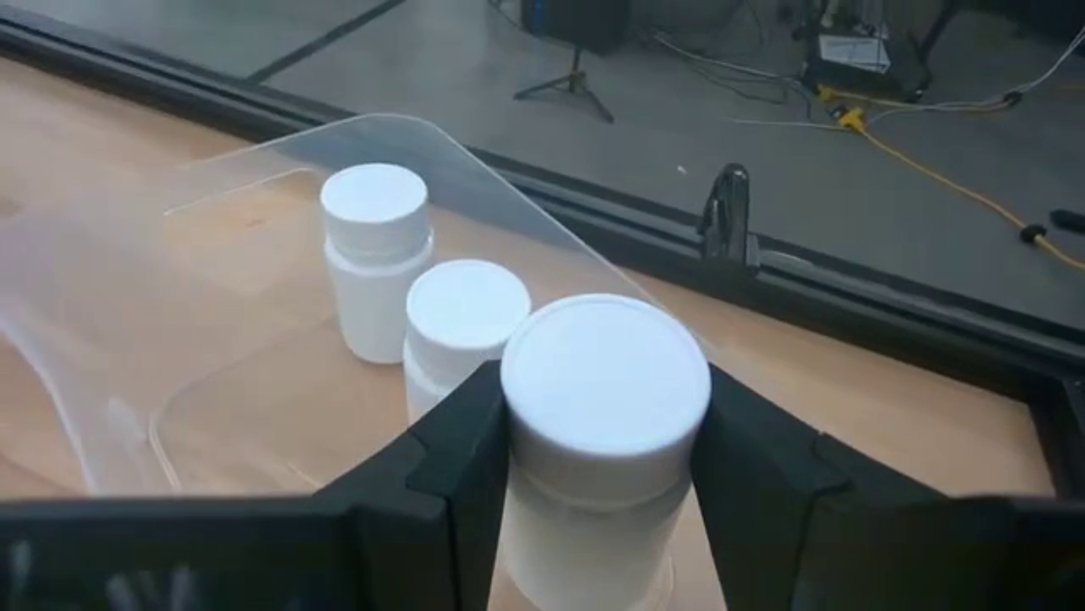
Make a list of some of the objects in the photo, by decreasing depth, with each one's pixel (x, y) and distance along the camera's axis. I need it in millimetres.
- black tripod stand: [575, 82], 2405 mm
- clear plastic tray: [182, 333], 228 mm

